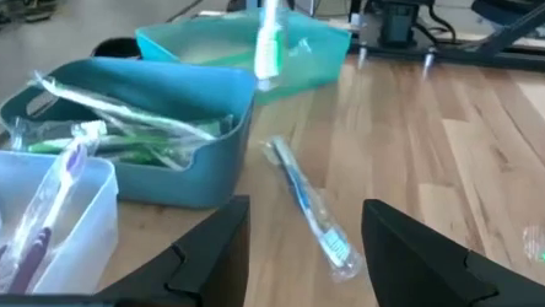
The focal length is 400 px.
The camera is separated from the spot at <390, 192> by 376 mm.
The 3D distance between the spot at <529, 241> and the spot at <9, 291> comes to 375 mm.
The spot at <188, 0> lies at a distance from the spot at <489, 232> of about 4668 mm.
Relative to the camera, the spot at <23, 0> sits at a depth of 3847 mm.
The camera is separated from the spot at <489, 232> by 334 mm.
